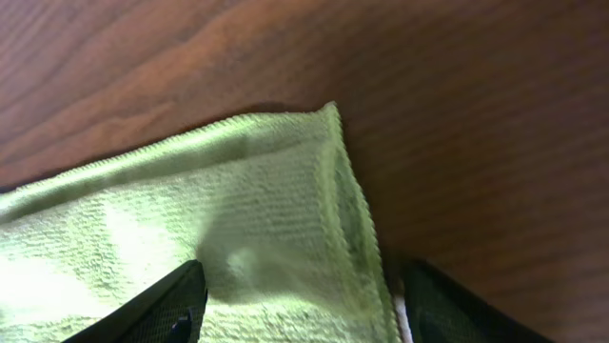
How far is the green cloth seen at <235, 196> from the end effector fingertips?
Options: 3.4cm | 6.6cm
3.4cm
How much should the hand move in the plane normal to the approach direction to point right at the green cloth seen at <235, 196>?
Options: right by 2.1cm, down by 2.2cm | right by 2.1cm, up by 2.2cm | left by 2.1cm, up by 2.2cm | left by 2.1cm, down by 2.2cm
left by 2.1cm, up by 2.2cm
